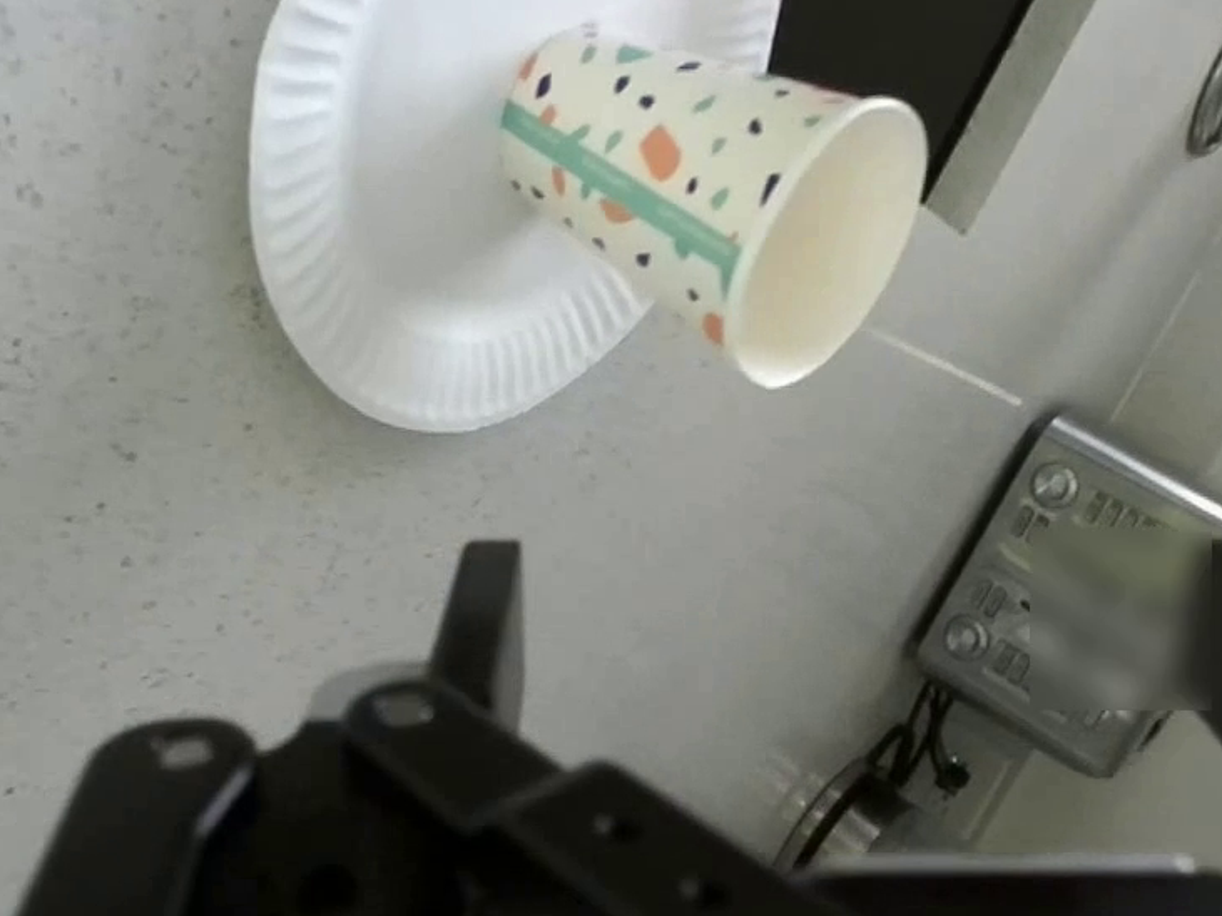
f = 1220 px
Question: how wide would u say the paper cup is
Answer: The physical width of the paper cup comes out to 7.1 centimetres.

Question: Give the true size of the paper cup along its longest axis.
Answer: Taking its longest dimension, the paper cup measures about 12.8 centimetres.

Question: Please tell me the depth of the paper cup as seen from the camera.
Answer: The paper cup is at a depth of 32.9 centimetres.

